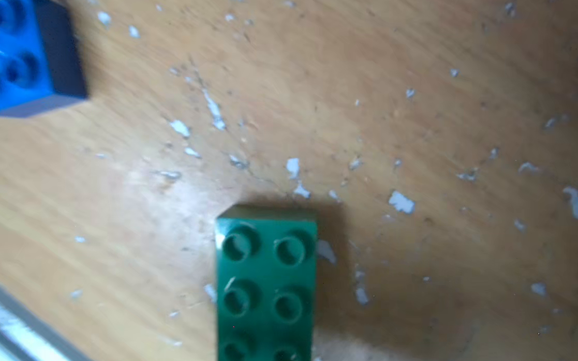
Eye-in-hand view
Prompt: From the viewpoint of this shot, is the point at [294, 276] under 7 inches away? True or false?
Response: true

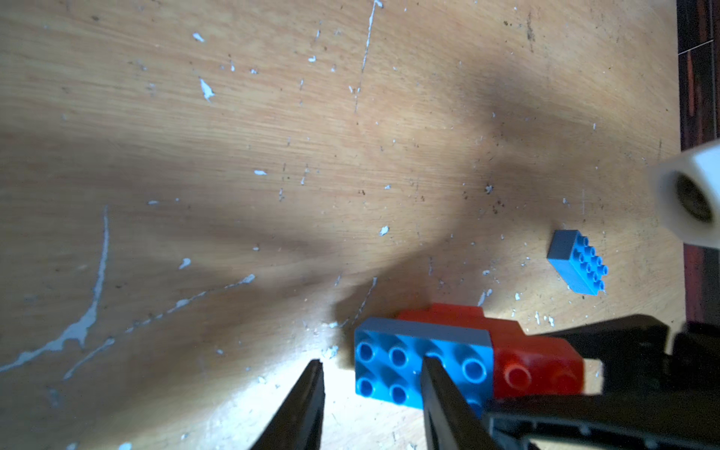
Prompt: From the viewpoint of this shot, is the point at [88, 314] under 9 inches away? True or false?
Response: true

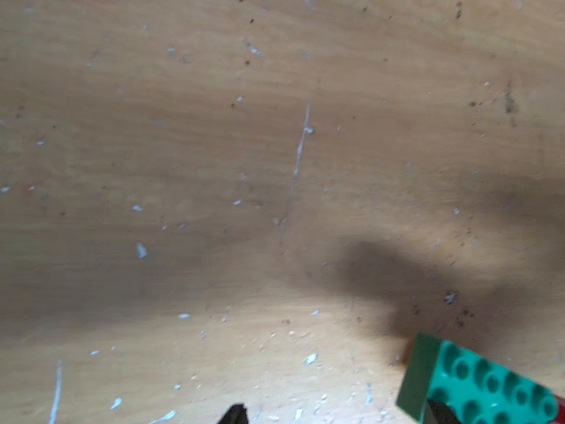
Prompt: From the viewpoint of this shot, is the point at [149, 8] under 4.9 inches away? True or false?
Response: false

